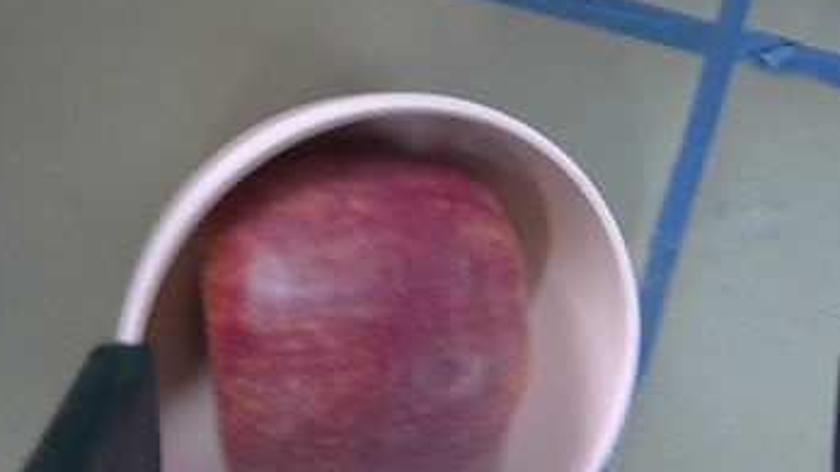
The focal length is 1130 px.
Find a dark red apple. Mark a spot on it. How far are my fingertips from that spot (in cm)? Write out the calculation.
Where the fingertips would meet: pixel (493, 374), depth ≈ 15.9 cm
Dark red apple: pixel (361, 284), depth ≈ 23.0 cm
Ahead = object depth - fingertip depth = 23.0 - 15.9 = 7.1 cm
Right of the fingertips ≈ -2.2 cm
Down from the fingertips ≈ -0.1 cm
Distance = √(ahead² + right² + down²) = √(7.1² + (-2.2)² + (-0.1)²) = 7.4 cm
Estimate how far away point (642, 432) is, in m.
0.341
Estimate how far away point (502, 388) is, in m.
0.247
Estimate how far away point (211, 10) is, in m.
0.274
